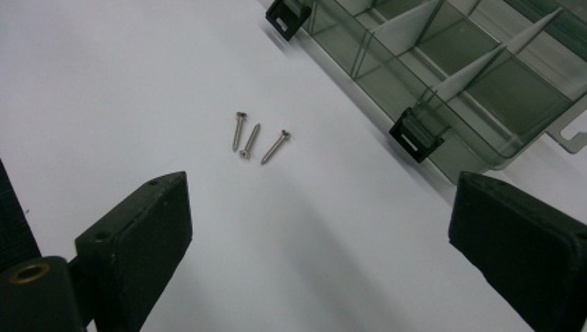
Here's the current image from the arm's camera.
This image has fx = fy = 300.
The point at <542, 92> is 4 centimeters above the table.
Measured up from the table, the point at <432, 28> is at 2 centimeters.
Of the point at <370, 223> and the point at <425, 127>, the point at <425, 127> is higher.
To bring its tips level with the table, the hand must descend 5 centimeters.
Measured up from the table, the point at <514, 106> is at 2 centimeters.
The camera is 16 centimeters above the table.
